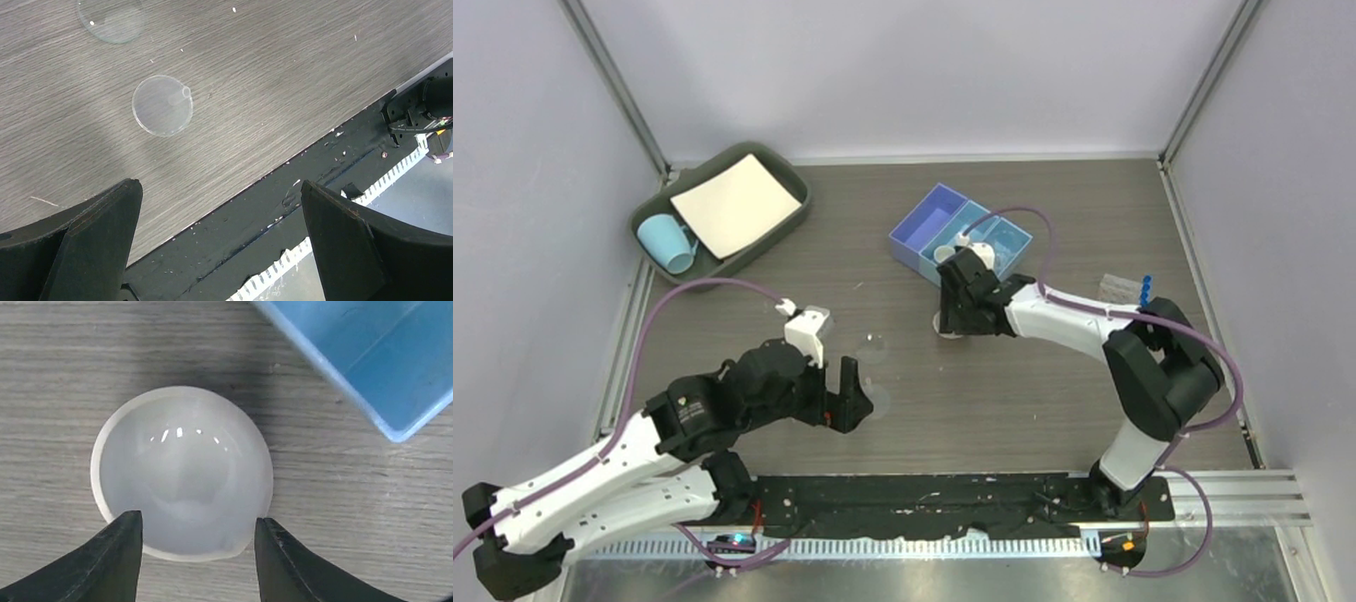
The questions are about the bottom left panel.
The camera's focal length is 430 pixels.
Question for the scene: gripper goes 0.4 in ahead in its facing direction — is the round whitish dish at (182, 474) still beyond it? Return a boolean. true
